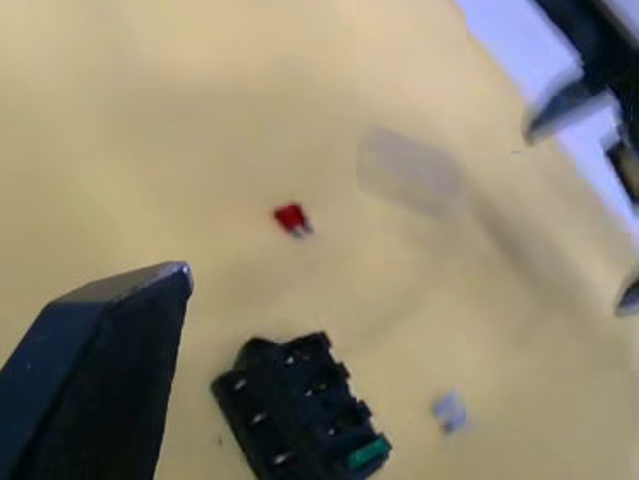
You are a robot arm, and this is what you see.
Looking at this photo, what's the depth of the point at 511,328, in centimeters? 41.3 centimeters.
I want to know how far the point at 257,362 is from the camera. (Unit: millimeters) 273 millimeters.
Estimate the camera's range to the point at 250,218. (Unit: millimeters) 350 millimeters.
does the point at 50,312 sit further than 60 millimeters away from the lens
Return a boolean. True
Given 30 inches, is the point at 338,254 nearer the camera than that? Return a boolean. True
